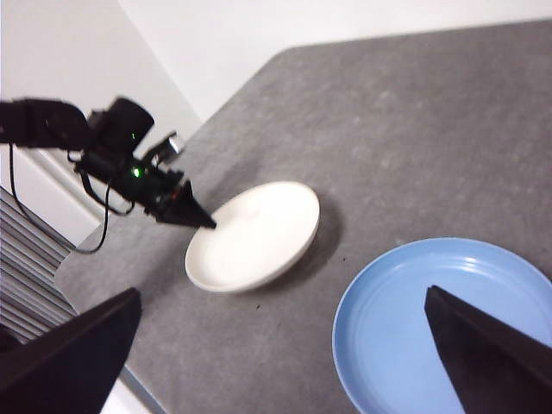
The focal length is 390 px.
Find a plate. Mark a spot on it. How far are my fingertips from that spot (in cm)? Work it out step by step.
Where the fingertips would meet: at (286, 299), depth ≈ 12.3 cm
Plate: at (254, 234), depth ≈ 55.7 cm
Forward = object depth - fingertip depth = 55.7 - 12.3 = 43.4 cm
Right of the fingertips ≈ -4.1 cm
Down from the fingertips ≈ 1.1 cm
Straight-line distance = √(forward² + right² + down²) = √(43.4² + (-4.1)² + 1.1²) = 43.6 cm
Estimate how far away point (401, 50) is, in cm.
75.3
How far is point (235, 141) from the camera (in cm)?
79.0
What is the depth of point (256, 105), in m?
0.860
